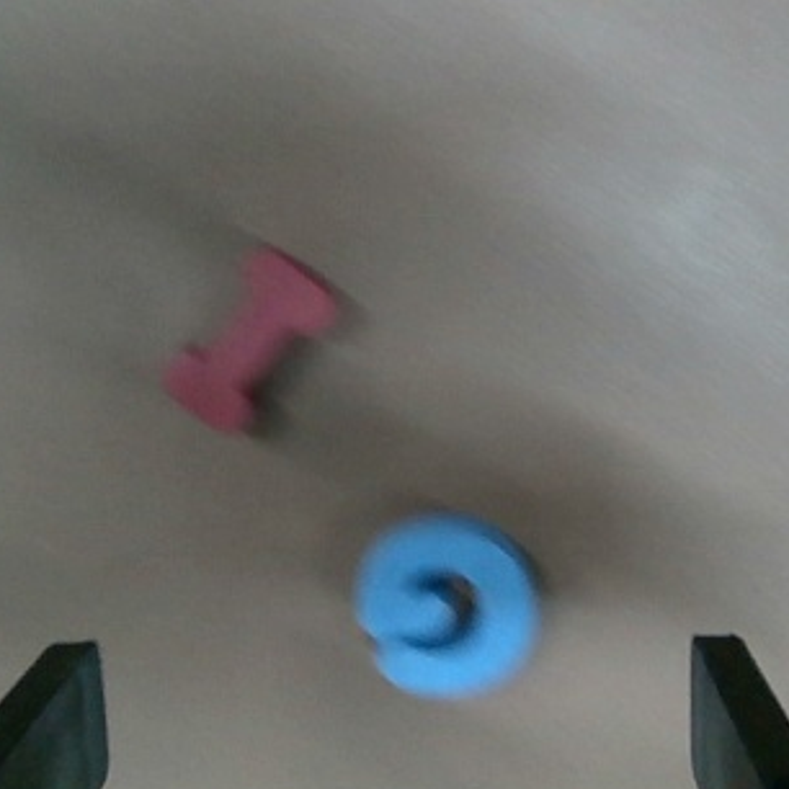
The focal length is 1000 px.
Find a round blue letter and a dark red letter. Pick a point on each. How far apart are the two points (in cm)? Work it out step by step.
Round blue letter: pixel (447, 607), depth ~ 18.6 cm
Dark red letter: pixel (253, 341), depth ~ 17.7 cm
Gap in the image plane ~ 6.0 cm
Depth gap = 18.6 - 17.7 = 0.9 cm
Straight-line distance = sqrt(gap in the image plane**2 + depth gap**2) = sqrt(6.0**2 + 0.9**2) = 6.1 cm
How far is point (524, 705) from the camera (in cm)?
19.7
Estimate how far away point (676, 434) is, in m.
0.190
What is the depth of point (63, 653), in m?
0.141
